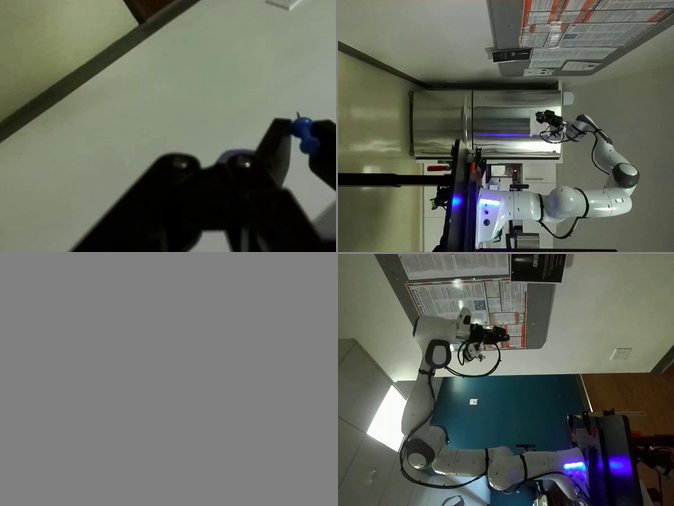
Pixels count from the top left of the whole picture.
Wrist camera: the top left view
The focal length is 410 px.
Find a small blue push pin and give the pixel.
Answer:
(309, 143)

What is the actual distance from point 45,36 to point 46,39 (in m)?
0.01

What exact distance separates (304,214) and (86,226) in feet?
2.71

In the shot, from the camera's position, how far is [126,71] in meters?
1.27

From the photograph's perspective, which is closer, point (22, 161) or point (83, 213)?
point (83, 213)

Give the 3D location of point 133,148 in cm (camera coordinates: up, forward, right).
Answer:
(-5.2, 98.0, -7.7)

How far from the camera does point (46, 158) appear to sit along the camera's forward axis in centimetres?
112.8

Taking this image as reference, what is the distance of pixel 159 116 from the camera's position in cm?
101.8

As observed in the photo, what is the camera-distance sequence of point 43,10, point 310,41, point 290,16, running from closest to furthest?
point 310,41 < point 290,16 < point 43,10

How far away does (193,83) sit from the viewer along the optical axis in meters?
1.05

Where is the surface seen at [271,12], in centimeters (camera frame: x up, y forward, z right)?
(32.0, 112.3, 29.0)

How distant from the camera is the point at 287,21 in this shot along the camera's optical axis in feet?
3.44

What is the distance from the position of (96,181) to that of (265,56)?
493 mm

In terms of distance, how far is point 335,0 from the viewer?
101.3cm

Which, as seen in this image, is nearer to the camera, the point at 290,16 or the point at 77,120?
the point at 290,16

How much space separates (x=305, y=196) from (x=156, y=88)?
3.375 feet

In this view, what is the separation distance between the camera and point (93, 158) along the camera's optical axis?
102.9 cm

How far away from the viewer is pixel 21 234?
96.2cm
